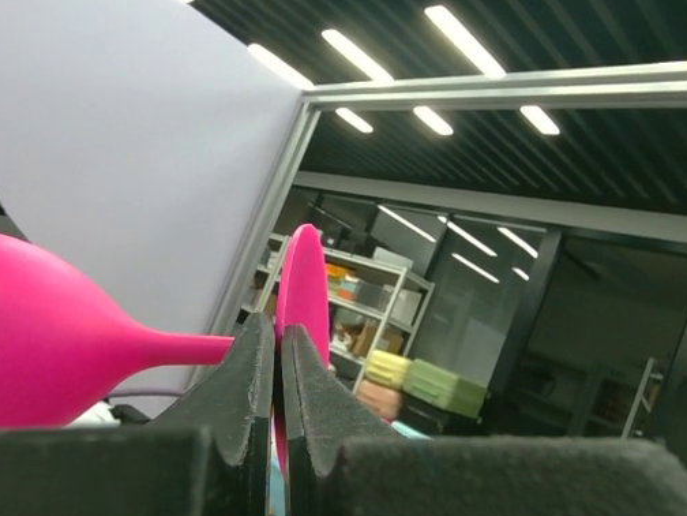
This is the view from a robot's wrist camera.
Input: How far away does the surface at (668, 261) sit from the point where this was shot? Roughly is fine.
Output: Around 161 inches.
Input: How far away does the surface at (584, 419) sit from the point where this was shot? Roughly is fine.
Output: Around 157 inches.
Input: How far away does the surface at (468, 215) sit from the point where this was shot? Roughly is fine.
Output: Around 192 inches.
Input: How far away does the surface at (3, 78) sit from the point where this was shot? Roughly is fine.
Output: Around 25 inches.
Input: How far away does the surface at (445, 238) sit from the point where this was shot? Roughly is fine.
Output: Around 195 inches.
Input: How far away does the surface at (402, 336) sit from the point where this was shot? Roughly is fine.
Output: Around 186 inches.
